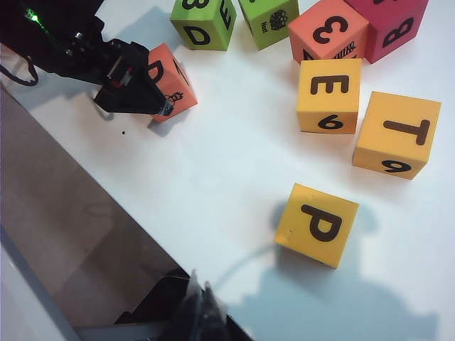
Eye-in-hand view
1. In a mirror-image copy of this photo, is the pink cube seen at (395, 19) to the left or right of the P-topped block seen at (316, 222)?
left
2. Is the pink cube seen at (395, 19)'s center x pixel coordinate less than the green block seen at (202, 23)'s?
no
3. If a level laser beam moves upward across the image from its bottom, which of the pink cube seen at (395, 19) or the P-topped block seen at (316, 222) does it cross first?
the P-topped block
4. Which way, right or left, would the green block seen at (202, 23) travel in the picture if someone kicked it straight at the P-topped block seen at (316, 222)?
right
5. Which has less clearance from the photo's bottom edge, the P-topped block seen at (316, 222) or the pink cube seen at (395, 19)?
the P-topped block
